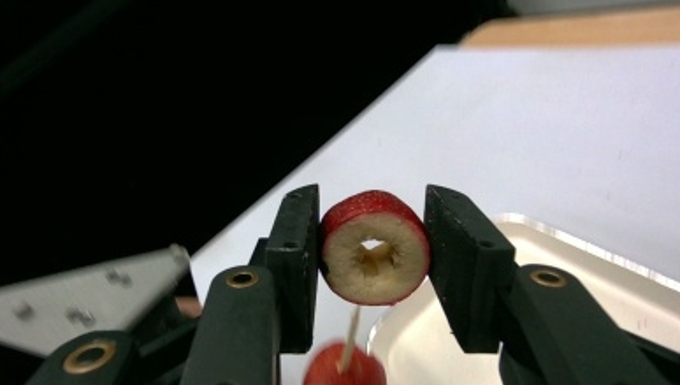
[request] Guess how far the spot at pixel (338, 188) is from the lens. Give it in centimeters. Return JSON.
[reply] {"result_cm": 47.7}
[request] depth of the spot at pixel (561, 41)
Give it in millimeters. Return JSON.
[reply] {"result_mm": 458}
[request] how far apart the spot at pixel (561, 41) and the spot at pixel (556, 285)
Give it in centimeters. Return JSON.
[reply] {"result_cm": 49.5}
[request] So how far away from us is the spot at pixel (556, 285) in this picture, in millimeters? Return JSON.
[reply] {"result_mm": 68}
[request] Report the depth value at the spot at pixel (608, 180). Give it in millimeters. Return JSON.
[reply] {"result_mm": 274}
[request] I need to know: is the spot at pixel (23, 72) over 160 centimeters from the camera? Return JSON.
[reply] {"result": false}
